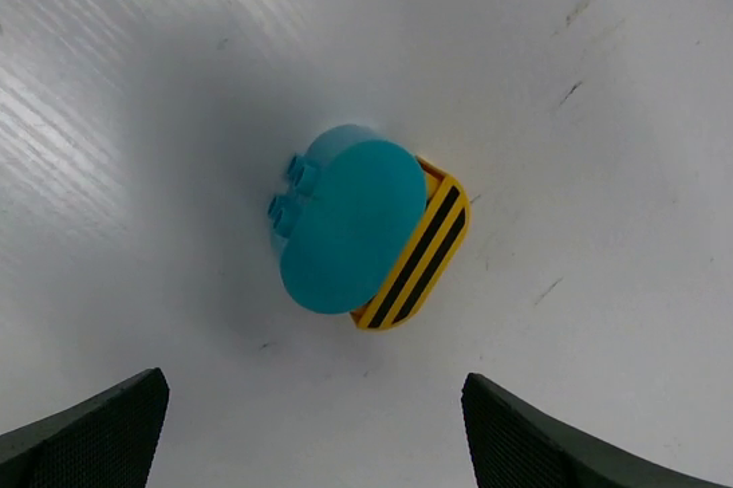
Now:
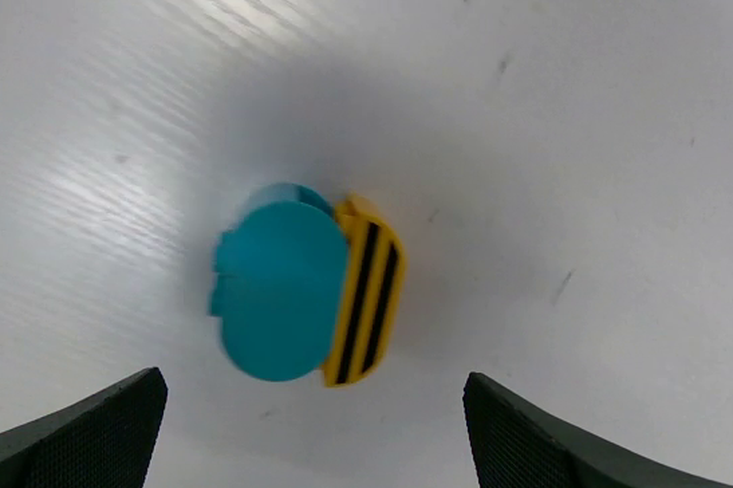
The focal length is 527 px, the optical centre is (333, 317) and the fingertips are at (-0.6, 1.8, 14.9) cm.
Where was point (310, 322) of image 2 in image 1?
[370, 263]
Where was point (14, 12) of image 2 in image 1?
out of view
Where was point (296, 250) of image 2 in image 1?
[384, 191]
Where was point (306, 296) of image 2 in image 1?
[375, 238]
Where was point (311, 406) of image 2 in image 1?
[310, 346]
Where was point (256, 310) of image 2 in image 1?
[326, 238]
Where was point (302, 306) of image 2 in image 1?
[368, 246]
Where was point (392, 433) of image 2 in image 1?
[369, 387]
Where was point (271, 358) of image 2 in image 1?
[322, 288]
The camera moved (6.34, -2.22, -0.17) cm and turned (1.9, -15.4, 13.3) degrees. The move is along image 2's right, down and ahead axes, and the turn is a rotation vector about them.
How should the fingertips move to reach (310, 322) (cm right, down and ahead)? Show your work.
Match in image 1: (370, 263)
Lens distortion: small
Without the rotation = (370, 263) rotated by (-1.9, 15.4, -13.3) degrees = (505, 254)
Disparity in x = 505 - 310 = 195 px
Pixels from centre = 505 - 333 = 172 px
Depth = (focal length * move right - pixels from centre * move ahead) / disparity = (527 * 6.34 - 172 * (-0.17)) / 195 = (3341.18 - (-29.24)) / 195 = 3370.42 / 195 = 17.3 cm
Right of the camera = (x - centre x) * depth / focal length = (310 - 333) * 17.3 / 527 = -0.8 cm
Down from the camera = (y - centre y) * depth / focal length = (322 - 317) * 17.3 / 527 = 0.2 cm
Offset = (right, down, depth) - fingertips = (-0.8, 0.2, 17.3) - (-0.6, 1.8, 14.9) = (-0.2, -1.6, 2.4) cm
Is that point where the fingertips would close? no
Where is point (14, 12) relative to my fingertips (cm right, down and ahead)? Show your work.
Match in image 1: out of view, so can't triangulate
Depth ≈ 15.9 cm
Right of the camera ≈ -9.8 cm
Down from the camera ≈ -9.3 cm
Offset = (right, down, depth) - fingertips = (-9.8, -9.3, 15.9) - (-0.6, 1.8, 14.9) = (-9.2, -11.1, 1.0) cm
Is that point where the fingertips would close? no
